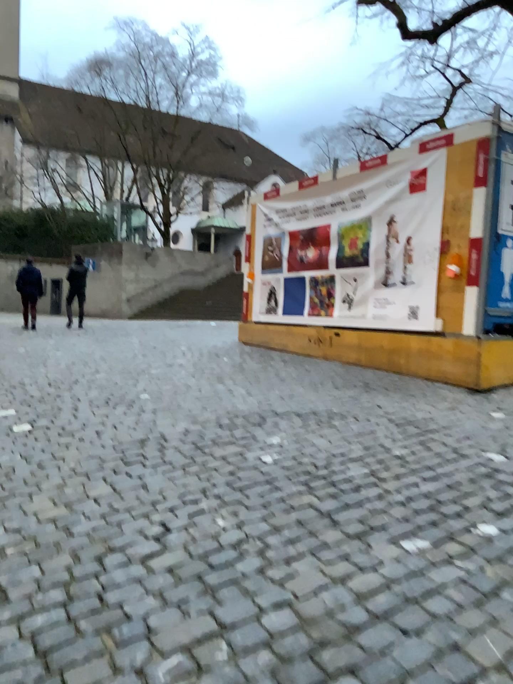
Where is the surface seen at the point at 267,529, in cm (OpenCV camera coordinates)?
(6, 94, 271)

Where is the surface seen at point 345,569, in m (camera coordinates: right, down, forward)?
(0.37, 0.98, 2.36)

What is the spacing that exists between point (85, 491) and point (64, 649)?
51.5 inches

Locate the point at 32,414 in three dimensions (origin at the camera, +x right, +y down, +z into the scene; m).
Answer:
(-1.82, 0.65, 4.59)

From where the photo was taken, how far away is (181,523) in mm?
2764

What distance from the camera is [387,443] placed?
3.97 meters

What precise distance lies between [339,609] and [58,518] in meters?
1.48

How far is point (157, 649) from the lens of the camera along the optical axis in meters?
1.87

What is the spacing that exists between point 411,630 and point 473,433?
249 cm

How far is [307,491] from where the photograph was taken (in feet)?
10.4

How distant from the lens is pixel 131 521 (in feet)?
9.13

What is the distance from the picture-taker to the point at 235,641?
6.27 feet

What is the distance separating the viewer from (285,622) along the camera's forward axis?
201 centimetres

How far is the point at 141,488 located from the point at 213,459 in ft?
2.01

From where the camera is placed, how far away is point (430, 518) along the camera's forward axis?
283 cm

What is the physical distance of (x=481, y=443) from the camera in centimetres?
395
